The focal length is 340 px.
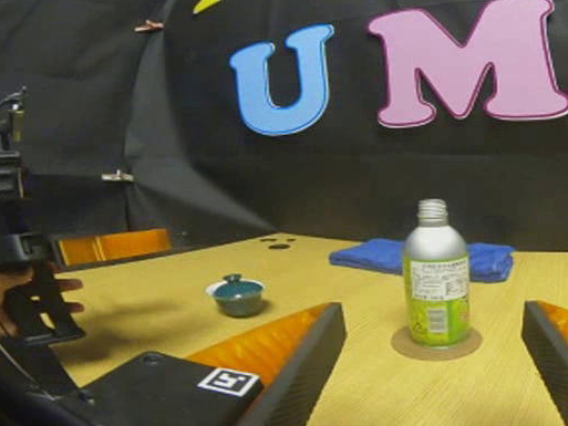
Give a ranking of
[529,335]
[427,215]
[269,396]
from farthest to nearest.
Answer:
[427,215], [529,335], [269,396]

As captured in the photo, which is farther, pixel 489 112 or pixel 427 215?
pixel 489 112

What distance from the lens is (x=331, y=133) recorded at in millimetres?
741

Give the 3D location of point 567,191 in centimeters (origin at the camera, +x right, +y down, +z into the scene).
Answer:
(49.1, -4.0, 43.4)

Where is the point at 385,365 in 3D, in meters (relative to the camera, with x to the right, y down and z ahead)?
(0.085, 0.174, 0.292)

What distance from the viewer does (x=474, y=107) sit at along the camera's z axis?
50.8 centimetres

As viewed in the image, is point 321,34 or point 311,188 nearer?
point 321,34

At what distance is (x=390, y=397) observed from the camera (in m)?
0.24

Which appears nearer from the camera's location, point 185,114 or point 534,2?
point 534,2

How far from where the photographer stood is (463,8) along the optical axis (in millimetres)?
452

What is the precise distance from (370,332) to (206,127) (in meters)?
0.78

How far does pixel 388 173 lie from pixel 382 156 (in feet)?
0.14

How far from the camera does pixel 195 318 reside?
47.6 cm

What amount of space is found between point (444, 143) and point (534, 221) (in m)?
0.25

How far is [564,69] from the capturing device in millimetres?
367

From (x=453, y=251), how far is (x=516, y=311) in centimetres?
16.9

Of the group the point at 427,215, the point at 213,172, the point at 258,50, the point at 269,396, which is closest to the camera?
the point at 269,396

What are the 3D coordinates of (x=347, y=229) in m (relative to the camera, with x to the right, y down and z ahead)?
(0.157, 0.046, 0.820)

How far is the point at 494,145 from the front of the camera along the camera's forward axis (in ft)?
1.66

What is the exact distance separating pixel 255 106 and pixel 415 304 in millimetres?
708

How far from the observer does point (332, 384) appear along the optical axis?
10.77 inches

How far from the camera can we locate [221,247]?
0.97 metres

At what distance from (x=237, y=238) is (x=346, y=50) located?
0.66 m
